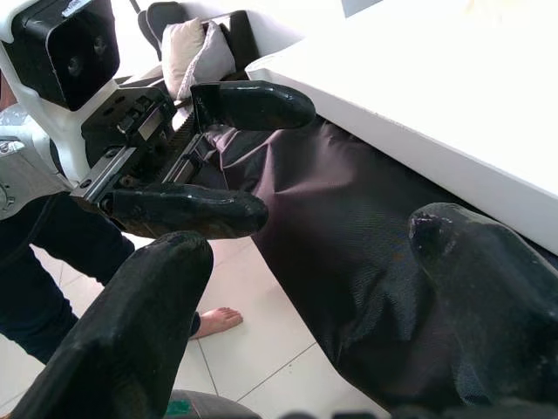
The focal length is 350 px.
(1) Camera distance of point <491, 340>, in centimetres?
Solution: 6.7
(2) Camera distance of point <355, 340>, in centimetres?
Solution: 18.0
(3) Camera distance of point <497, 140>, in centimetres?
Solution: 19.9
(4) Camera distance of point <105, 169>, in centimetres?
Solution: 16.5
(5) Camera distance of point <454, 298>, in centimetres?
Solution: 7.9
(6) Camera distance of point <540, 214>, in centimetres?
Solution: 15.1
